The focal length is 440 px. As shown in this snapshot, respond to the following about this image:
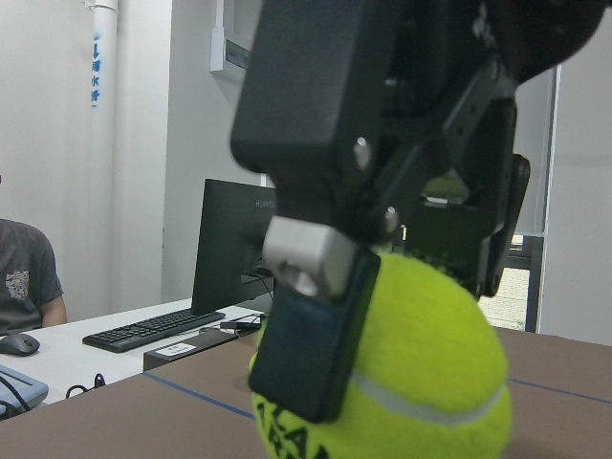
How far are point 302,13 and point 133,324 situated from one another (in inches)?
54.45

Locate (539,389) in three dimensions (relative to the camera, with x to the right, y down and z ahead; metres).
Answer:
(0.411, 0.279, 0.779)

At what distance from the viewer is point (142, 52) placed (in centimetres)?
240.6

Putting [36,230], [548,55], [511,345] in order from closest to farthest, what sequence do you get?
[548,55] → [511,345] → [36,230]

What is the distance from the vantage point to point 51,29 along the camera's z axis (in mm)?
2423

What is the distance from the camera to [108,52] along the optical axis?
2.393m

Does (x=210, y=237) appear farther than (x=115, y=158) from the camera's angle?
No

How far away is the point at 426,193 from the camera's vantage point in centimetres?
15.3

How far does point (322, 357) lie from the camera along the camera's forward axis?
0.098 m

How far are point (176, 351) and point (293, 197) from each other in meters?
0.967

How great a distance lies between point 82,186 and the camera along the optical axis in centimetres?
251.8

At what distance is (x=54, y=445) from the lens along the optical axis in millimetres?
525

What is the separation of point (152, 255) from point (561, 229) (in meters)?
2.089

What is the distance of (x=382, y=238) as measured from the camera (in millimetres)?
101

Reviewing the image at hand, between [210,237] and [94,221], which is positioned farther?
[94,221]

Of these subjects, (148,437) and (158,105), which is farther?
(158,105)

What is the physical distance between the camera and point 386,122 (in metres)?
0.113

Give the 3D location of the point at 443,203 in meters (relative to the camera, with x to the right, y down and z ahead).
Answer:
(0.052, -0.011, 0.168)

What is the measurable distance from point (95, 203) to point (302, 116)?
2649 millimetres

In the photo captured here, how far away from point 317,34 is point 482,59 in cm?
6.2

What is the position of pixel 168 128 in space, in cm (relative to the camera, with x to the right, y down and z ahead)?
(-72.8, -54.5, 235.5)

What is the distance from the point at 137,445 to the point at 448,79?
0.570 meters

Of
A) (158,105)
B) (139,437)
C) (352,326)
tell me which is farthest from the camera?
(158,105)
